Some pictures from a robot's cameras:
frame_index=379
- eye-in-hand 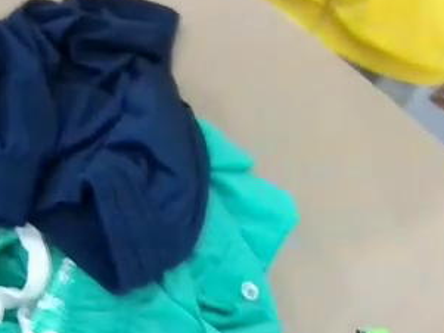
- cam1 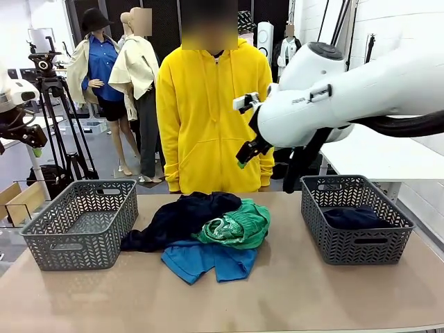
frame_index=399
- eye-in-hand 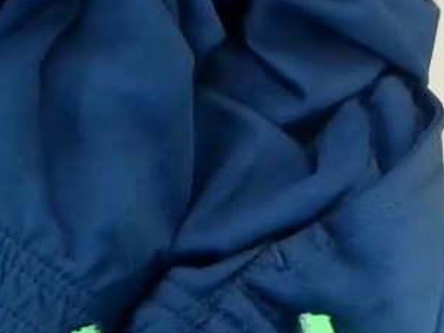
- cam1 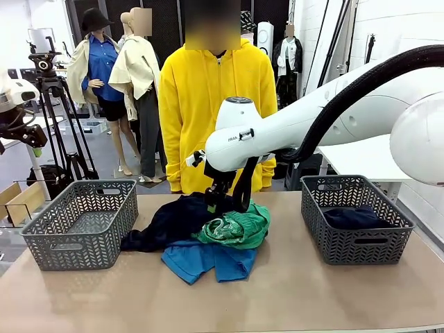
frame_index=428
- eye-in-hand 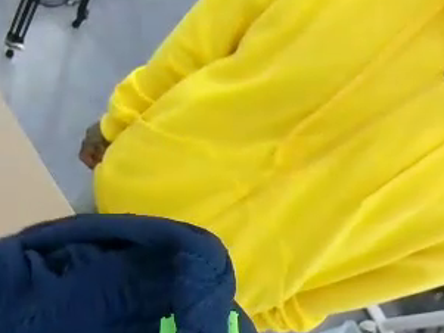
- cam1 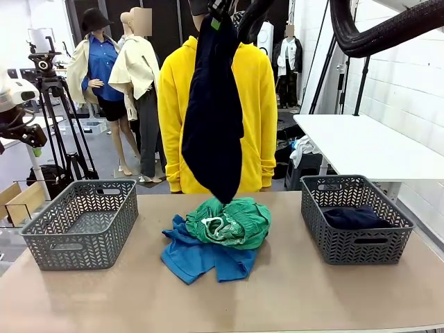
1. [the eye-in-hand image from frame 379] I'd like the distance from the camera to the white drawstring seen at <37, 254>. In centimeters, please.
Close to 31.5cm.
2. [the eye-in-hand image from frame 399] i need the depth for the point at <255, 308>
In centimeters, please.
Estimated at 12.9cm.
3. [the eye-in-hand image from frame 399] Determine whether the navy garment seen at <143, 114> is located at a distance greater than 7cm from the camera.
yes
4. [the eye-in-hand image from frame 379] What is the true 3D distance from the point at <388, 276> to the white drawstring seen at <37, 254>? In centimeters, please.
That's roughly 28.2cm.
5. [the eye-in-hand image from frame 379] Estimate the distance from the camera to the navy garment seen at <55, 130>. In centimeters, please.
32.9cm from the camera.
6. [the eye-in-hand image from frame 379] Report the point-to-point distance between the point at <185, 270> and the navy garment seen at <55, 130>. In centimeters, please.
Around 12.0cm, point to point.
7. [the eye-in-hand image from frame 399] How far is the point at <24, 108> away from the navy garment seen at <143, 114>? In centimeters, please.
roughly 3.1cm
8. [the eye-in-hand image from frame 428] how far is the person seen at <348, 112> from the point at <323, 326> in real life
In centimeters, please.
About 165.4cm.
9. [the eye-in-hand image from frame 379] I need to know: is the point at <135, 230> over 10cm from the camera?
yes
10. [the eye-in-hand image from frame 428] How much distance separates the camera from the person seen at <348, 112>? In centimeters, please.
That's 57.0cm.
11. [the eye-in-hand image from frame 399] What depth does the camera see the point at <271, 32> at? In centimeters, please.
That's 15.5cm.
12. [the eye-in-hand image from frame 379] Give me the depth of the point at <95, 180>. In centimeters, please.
29.7cm, roughly.
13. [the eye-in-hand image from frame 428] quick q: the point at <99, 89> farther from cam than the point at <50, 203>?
yes
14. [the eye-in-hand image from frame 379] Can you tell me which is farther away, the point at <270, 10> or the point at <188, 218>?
The point at <270, 10> is more distant.
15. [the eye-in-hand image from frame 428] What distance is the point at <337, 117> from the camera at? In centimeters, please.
Depth: 57.9cm.
